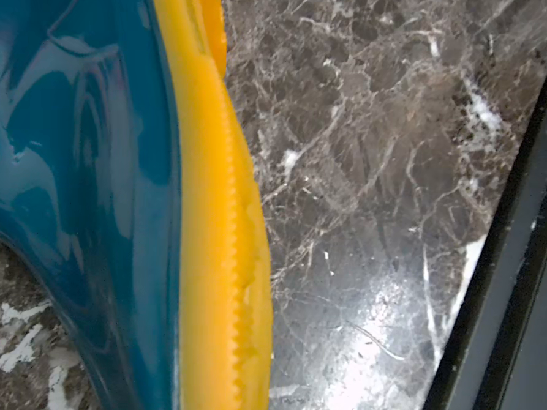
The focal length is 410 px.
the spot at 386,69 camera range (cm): 21.5
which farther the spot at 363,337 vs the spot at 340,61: spot at 340,61
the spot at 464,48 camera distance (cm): 22.9
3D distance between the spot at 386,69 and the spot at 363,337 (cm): 12.0
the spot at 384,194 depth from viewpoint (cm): 19.0
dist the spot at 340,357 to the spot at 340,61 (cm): 12.8
